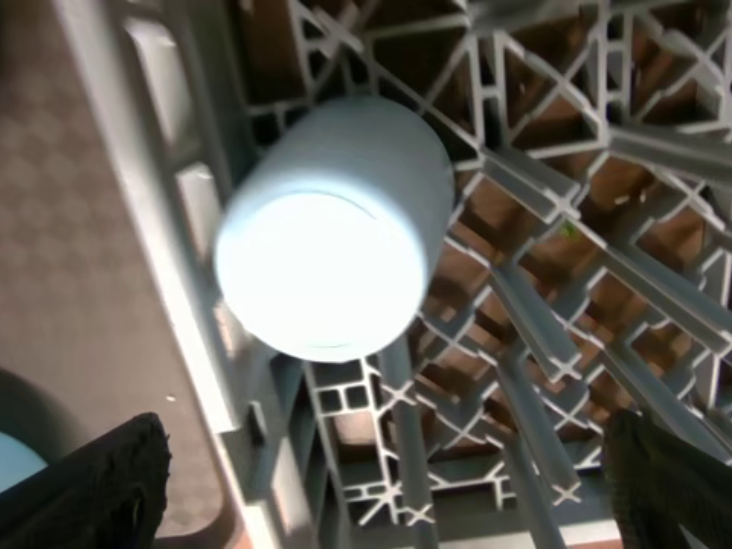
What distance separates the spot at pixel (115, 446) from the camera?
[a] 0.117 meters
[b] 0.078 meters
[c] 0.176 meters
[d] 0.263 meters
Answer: b
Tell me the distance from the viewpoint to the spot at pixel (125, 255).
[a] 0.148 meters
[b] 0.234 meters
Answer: b
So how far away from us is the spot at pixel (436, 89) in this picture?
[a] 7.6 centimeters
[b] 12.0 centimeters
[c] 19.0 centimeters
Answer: c
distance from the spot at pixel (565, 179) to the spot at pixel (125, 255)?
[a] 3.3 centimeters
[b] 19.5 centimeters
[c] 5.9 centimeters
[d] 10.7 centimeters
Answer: b
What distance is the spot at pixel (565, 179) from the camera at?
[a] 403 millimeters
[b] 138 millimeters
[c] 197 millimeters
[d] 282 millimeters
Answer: b
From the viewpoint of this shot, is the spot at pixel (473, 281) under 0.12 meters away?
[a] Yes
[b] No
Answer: b
